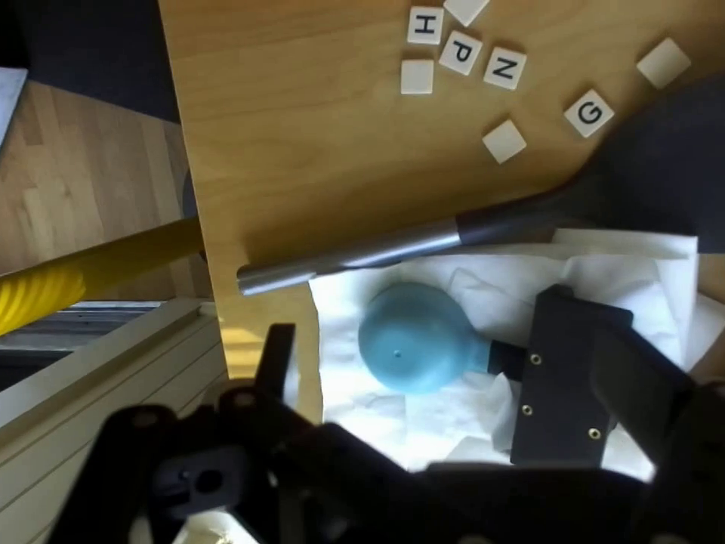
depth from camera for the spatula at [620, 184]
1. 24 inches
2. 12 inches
2. 12 inches
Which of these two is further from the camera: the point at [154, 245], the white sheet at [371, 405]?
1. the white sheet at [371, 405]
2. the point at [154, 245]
2. the point at [154, 245]
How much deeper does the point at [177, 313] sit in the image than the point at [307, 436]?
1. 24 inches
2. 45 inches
2. 45 inches
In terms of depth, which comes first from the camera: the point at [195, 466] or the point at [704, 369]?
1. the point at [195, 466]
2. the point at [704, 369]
1. the point at [195, 466]
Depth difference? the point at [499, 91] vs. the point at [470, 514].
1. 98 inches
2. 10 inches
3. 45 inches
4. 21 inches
2. 10 inches
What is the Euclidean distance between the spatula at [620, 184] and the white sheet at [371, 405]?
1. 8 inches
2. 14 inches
1. 8 inches
